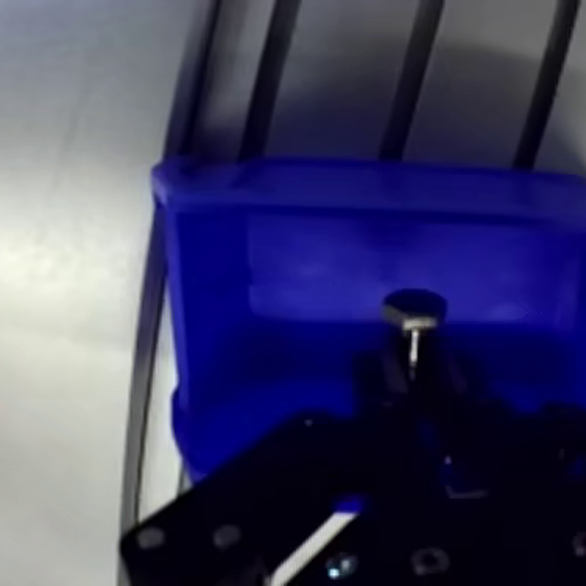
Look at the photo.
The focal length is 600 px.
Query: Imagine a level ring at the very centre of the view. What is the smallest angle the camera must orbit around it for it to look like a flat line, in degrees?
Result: 68°
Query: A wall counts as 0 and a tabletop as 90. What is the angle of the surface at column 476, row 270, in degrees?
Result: 89°
